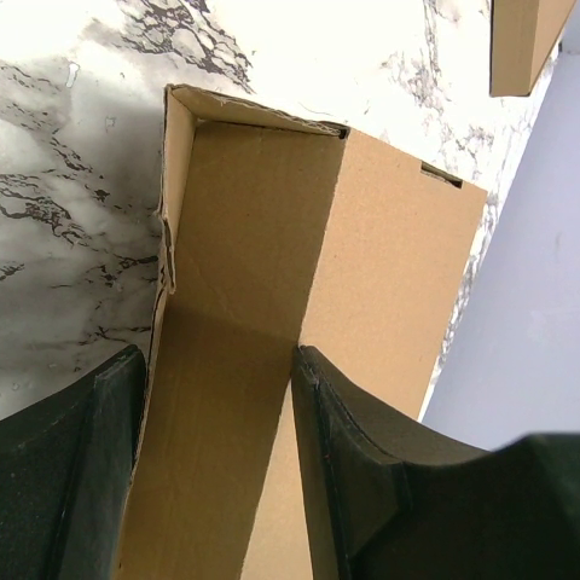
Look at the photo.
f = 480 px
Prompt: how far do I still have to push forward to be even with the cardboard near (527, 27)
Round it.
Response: Approximately 31 centimeters.

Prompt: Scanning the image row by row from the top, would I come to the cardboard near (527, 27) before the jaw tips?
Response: Yes.

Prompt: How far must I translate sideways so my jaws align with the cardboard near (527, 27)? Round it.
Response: 23 centimeters right, more or less.

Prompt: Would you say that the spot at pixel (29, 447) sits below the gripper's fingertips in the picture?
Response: Yes.

